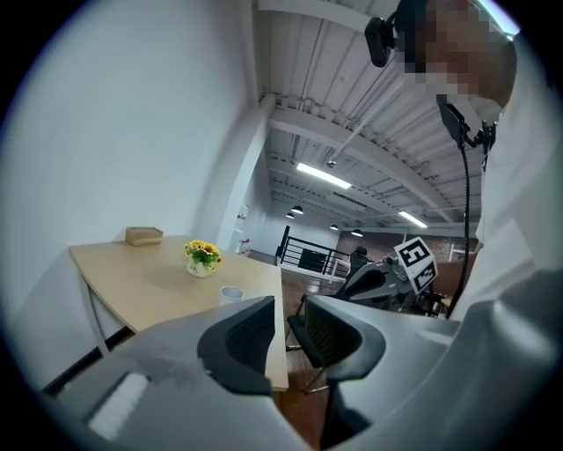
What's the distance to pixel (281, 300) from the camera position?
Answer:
23.5 inches
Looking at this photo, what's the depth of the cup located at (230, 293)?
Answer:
15.1 inches
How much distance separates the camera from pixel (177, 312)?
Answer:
11.8 inches
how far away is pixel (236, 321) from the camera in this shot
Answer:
2.6 inches
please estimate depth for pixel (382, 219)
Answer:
157.2 inches
